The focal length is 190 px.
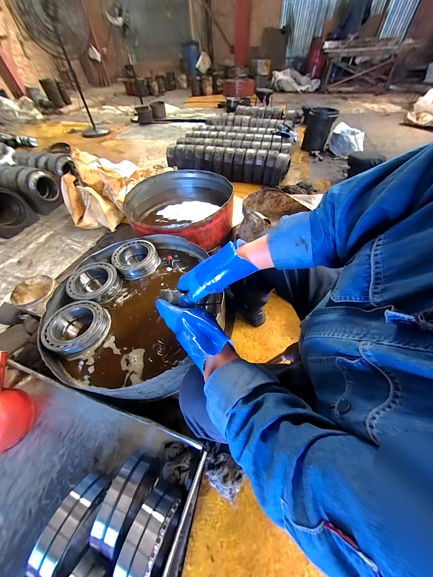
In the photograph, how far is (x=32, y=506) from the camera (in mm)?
498

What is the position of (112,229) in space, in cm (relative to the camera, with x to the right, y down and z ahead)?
(-76.8, -43.5, 139.0)

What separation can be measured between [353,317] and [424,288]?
0.259 feet

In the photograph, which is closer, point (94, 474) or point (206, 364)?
point (206, 364)

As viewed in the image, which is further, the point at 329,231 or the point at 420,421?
the point at 329,231

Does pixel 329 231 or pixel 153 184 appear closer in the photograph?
pixel 329 231

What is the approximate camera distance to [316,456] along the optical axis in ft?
0.558

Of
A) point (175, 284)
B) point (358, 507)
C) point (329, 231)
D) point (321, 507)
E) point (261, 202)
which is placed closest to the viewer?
point (358, 507)

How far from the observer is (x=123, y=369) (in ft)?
1.687

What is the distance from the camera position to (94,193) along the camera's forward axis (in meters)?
1.297

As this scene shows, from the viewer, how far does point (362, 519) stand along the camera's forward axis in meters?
0.128

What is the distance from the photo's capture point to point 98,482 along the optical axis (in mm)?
446

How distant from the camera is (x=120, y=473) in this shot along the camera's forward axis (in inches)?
17.53

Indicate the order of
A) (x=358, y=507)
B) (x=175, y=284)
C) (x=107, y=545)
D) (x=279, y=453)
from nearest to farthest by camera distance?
(x=358, y=507)
(x=279, y=453)
(x=107, y=545)
(x=175, y=284)

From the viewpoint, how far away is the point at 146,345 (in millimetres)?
560

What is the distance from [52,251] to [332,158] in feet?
8.458

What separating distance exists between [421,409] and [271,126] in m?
2.484

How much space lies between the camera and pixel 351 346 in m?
0.210

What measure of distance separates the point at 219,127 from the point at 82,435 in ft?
8.533

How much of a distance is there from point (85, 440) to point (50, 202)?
1.775m

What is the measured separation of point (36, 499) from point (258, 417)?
729 mm

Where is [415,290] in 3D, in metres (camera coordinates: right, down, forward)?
(0.194, 0.002, 0.183)

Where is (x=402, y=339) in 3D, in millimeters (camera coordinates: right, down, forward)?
(179, 49, 181)
